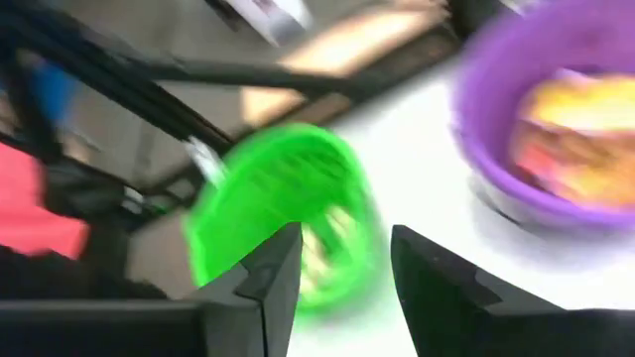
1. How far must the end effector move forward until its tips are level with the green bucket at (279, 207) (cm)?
approximately 22.6 cm
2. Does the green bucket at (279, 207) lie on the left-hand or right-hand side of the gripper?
left
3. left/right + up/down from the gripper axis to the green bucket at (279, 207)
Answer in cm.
5.5 cm to the left; 9.8 cm down
